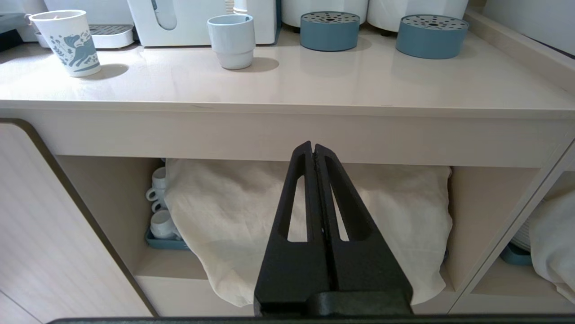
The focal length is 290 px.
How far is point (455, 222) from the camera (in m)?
0.700
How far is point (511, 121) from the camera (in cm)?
39.8
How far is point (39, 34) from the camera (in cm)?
59.2
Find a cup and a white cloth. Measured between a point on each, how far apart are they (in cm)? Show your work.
Cup: pixel (230, 27), depth ≈ 45.3 cm
White cloth: pixel (222, 192), depth ≈ 71.9 cm
Difference in the image plane ≈ 29.0 cm
Depth difference = 71.9 − 45.3 = 26.6 cm
Total distance = √(difference in the image plane² + depth difference²) = √(29.0² + 26.6²) = 39.4 cm
